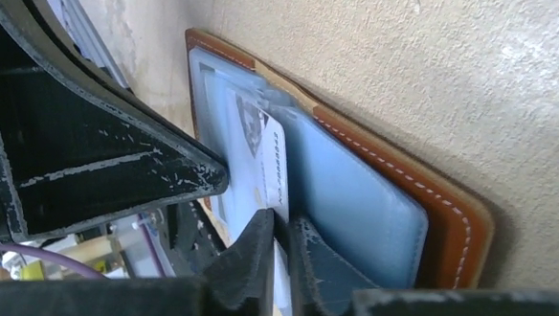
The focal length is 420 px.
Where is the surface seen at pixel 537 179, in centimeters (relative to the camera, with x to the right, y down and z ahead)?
(4.8, 0.4, 7.5)

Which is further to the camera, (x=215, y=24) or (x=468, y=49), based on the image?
(x=215, y=24)

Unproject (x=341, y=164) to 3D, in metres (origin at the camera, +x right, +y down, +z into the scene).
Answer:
(0.017, 0.002, 0.113)

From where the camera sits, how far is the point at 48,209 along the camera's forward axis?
16.1 centimetres

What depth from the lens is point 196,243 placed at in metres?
0.30

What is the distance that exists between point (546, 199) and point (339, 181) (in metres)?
0.05

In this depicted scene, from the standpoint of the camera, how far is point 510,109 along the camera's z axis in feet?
0.25

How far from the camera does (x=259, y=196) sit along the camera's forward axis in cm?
15.9

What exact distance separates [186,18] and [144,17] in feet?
0.26

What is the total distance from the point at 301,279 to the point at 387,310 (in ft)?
0.18

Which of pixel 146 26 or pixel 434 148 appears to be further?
pixel 146 26

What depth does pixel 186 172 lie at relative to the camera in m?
0.18

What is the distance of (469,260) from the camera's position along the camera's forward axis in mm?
89

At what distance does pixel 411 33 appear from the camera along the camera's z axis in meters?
0.09

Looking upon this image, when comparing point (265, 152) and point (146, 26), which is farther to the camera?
point (146, 26)

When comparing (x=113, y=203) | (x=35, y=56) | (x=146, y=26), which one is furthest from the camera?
(x=146, y=26)

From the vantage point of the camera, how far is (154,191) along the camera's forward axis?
0.579ft

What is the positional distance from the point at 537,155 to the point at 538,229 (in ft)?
0.05

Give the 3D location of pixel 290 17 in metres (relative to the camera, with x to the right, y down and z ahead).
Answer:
(0.003, -0.043, 0.128)

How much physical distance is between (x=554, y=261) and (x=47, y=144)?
16.0 cm

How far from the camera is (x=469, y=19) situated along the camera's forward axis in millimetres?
77

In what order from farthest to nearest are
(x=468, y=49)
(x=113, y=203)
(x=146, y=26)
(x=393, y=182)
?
(x=146, y=26) → (x=113, y=203) → (x=393, y=182) → (x=468, y=49)

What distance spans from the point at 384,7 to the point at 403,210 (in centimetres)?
4.7
